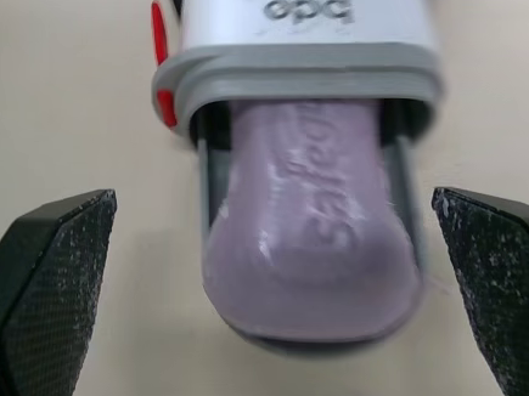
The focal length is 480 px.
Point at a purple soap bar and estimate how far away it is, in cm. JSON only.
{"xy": [308, 260], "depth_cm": 8.6}
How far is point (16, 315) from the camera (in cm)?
5.9
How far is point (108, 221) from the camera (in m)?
0.10
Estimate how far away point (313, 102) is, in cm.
9.9
